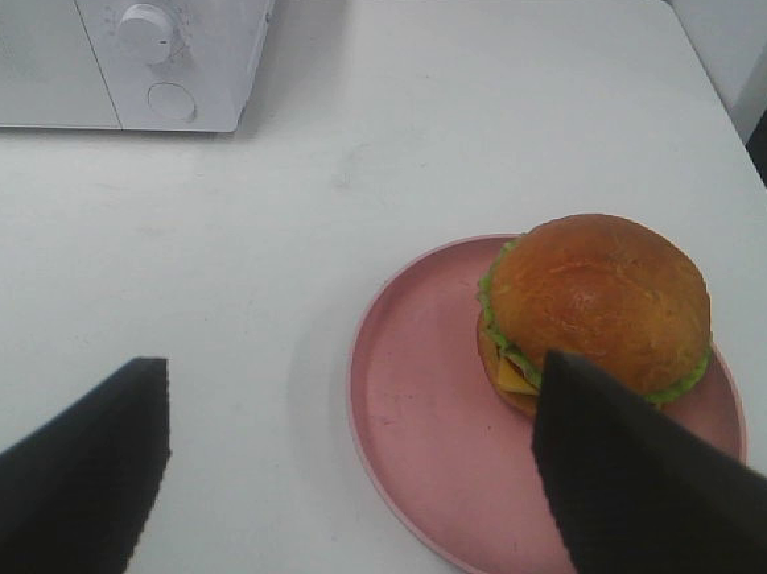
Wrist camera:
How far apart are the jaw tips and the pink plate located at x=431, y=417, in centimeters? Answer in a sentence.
The gap from the gripper tips to the pink plate located at x=431, y=417 is around 27.5 cm.

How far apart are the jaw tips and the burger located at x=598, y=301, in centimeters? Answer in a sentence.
The gap from the gripper tips to the burger located at x=598, y=301 is around 21.5 cm.

